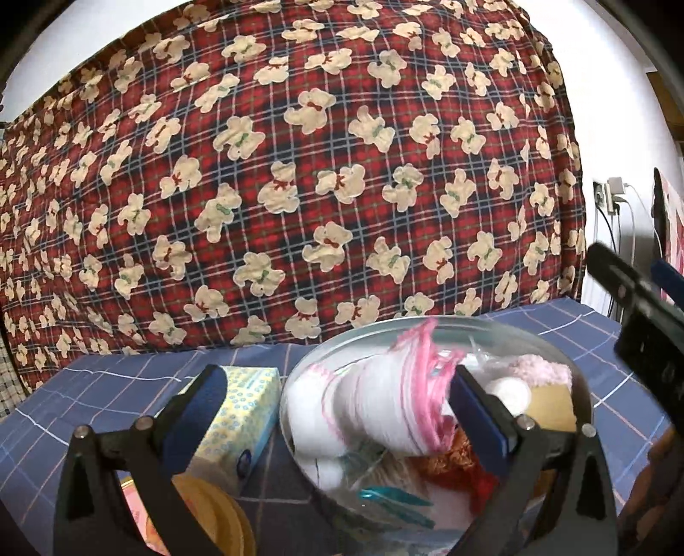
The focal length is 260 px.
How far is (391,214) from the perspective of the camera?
0.381 metres

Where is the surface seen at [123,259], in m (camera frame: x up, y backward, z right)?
(0.057, -0.337, -0.360)

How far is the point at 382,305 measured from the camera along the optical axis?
42.8cm

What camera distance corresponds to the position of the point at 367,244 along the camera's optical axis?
15.33 inches

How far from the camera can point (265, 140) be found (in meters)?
0.316

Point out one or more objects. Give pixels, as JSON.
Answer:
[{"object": "white-and-pink cloth", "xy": [385, 402]}]

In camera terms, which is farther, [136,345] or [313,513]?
[136,345]

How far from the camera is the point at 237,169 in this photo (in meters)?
0.324

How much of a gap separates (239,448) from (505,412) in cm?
18.1

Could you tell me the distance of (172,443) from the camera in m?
0.060

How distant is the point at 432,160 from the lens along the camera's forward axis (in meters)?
0.363

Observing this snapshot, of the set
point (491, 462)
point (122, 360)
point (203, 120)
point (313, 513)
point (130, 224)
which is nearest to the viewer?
point (491, 462)

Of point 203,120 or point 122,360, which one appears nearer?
point 203,120

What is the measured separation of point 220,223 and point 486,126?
49.1 cm

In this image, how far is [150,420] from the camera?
2.45 inches

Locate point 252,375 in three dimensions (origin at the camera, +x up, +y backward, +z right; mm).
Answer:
(-82, -241, -82)

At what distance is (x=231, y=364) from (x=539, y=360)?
1.270ft

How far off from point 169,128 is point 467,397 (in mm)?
481
